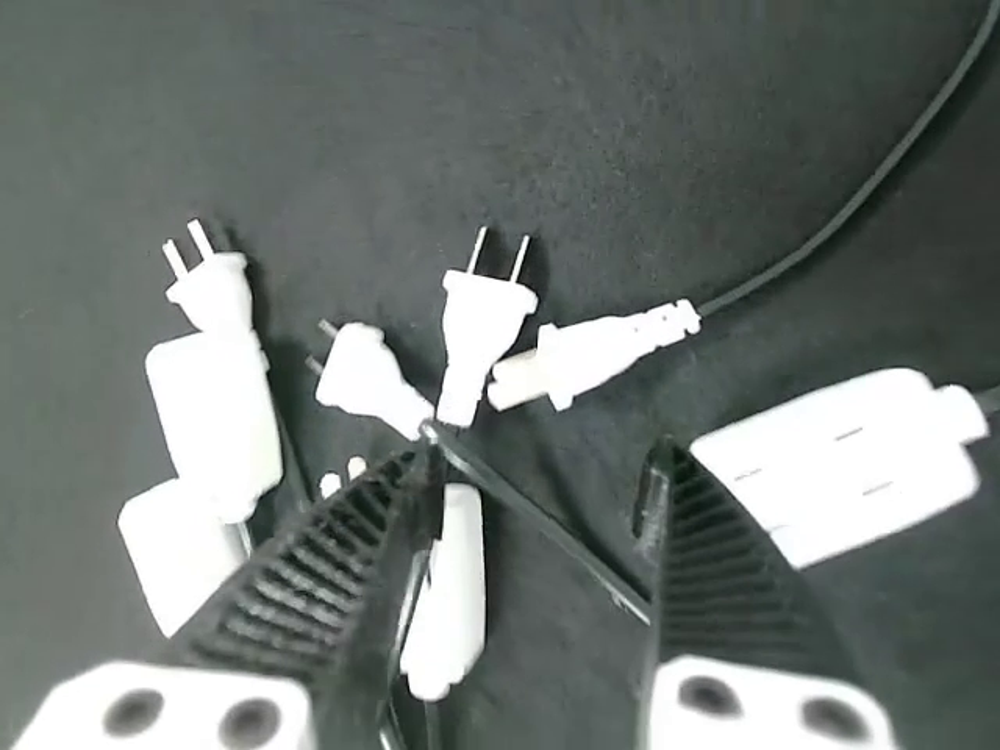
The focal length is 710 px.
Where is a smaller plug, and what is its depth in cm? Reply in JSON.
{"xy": [367, 375], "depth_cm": 19.4}
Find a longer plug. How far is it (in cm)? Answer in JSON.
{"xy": [207, 292], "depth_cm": 22.1}
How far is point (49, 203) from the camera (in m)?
0.258
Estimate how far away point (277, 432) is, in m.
0.224
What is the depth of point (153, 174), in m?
0.235
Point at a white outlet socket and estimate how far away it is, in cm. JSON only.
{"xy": [852, 463], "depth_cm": 14.0}
